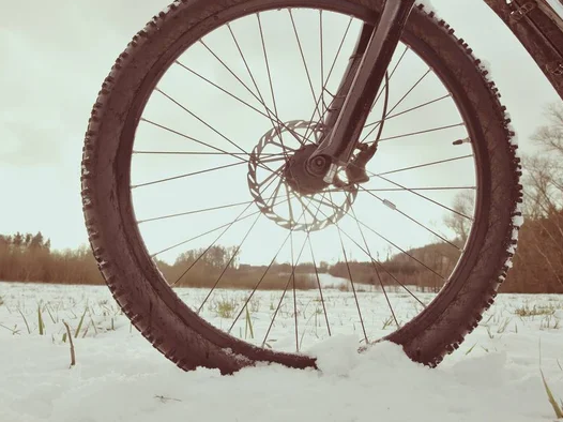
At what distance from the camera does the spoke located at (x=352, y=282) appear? 78.6 cm.
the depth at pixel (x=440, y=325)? 66.1 cm.
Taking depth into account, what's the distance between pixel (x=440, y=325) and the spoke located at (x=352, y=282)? 15.9 cm.
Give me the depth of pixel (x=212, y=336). 62.3 cm.
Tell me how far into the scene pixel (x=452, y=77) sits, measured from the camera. 71.9 cm.
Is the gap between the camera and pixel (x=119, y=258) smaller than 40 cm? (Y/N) N.
